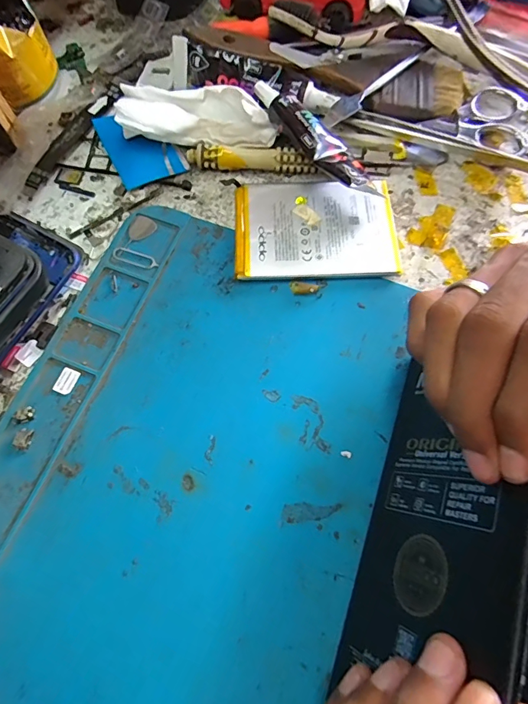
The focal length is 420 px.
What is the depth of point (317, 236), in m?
0.23
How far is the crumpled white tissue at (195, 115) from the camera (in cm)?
24.7
